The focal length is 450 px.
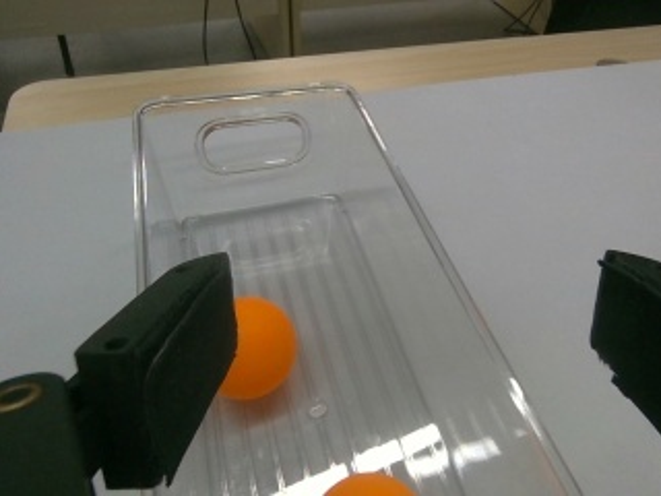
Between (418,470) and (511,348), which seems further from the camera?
(511,348)

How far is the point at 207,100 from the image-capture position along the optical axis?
0.686ft

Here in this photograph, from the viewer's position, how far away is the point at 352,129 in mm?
223

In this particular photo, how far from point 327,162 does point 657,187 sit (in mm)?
228

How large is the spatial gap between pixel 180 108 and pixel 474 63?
325 mm

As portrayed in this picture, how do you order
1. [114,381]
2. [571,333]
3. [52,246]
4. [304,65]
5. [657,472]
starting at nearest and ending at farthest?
[114,381], [657,472], [571,333], [52,246], [304,65]

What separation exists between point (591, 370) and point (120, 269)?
24.0cm

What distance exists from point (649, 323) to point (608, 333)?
0.01 meters

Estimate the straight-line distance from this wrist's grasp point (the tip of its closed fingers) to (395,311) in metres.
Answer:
0.12

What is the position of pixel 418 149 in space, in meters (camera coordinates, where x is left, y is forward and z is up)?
(-0.061, 0.305, 0.068)

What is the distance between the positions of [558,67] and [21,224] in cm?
46.5

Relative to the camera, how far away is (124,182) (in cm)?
27.9

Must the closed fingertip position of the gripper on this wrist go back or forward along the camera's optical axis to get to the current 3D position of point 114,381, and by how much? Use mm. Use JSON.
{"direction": "back", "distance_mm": 48}

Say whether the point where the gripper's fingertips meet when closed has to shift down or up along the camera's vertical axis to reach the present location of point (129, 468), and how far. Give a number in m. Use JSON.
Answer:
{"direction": "down", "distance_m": 0.025}

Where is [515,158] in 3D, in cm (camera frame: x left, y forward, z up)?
(-12.9, 30.3, 6.3)

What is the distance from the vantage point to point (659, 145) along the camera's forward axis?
31.9cm

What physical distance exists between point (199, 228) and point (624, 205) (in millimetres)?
266

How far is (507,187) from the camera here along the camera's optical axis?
28.5 cm

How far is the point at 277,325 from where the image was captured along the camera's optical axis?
0.18 m

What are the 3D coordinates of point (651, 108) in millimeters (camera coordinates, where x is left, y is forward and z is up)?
(-269, 351, 117)

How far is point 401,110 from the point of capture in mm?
333

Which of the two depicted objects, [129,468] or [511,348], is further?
[511,348]

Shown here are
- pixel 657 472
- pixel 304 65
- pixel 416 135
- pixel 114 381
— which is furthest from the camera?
pixel 304 65

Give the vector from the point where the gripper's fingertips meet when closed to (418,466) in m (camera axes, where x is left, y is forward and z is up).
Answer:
(-0.016, 0.066, -0.081)

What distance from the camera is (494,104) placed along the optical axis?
0.34 meters

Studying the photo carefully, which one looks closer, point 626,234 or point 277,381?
point 277,381

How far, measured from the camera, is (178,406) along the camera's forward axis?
74 millimetres
